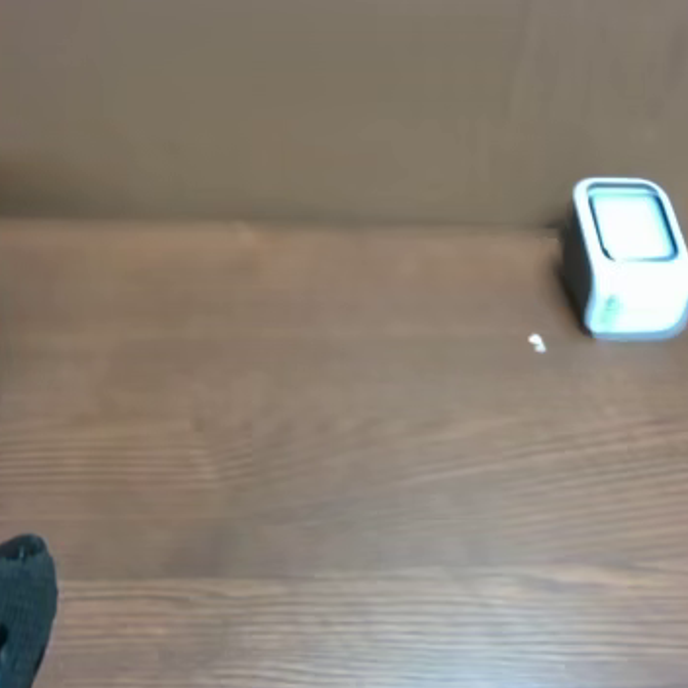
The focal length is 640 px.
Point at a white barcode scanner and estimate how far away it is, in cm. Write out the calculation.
Position in the image: (632, 284)
Opposite edges: (629, 178), (629, 339)
Size in the image = 339 - 178 = 161 px
True size ≈ 14.0 cm
Depth = focal length · true size / size in the image = 640 · 14.0 / 161 = 55.7 cm
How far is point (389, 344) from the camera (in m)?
0.52
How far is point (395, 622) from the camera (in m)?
0.37
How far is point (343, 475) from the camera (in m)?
0.43
